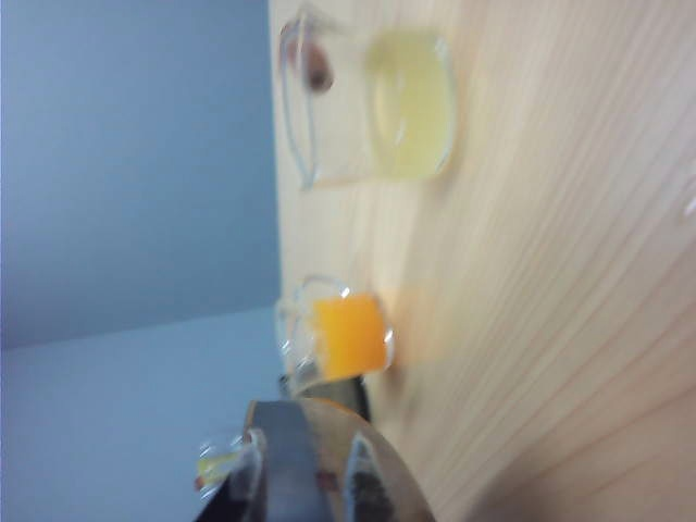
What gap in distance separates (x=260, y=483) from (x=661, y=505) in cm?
9.1

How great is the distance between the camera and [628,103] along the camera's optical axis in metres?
0.105

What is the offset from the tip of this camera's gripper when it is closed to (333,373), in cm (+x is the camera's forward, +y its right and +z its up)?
(19.5, -0.3, -3.0)

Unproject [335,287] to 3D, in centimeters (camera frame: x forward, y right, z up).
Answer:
(43.3, -1.6, -2.5)

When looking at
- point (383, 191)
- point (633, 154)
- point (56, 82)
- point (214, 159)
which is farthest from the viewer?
point (214, 159)

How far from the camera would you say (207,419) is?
225.1 cm

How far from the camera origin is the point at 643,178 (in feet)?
0.341

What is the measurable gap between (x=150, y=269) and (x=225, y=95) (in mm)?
920

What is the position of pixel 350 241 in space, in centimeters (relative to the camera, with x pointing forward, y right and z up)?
(35.7, -0.3, 1.3)

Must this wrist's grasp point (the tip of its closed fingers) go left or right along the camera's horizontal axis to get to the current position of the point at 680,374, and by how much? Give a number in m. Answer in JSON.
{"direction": "right", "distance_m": 0.076}

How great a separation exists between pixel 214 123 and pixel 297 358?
163.6cm

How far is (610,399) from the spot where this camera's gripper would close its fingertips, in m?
0.078

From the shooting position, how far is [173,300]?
2411 millimetres

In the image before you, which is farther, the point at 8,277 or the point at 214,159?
the point at 8,277

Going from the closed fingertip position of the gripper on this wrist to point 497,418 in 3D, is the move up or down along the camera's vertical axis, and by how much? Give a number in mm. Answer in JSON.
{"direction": "down", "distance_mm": 21}

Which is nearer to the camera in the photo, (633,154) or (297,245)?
(633,154)

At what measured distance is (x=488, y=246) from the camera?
17.0 cm

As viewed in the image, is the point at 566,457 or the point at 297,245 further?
the point at 297,245

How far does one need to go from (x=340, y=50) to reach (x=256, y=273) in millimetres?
2303

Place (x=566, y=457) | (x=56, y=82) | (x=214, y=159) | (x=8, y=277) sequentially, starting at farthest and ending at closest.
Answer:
(x=8, y=277) > (x=214, y=159) > (x=56, y=82) > (x=566, y=457)

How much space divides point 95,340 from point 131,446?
23.67 inches

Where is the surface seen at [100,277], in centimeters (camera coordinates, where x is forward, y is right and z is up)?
(217.1, -110.8, -8.0)

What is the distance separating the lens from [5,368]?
231.1 centimetres

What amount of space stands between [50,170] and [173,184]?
1.328ft

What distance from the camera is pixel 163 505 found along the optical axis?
1993mm

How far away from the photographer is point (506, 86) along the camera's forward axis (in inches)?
5.75

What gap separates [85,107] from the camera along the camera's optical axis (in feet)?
5.279
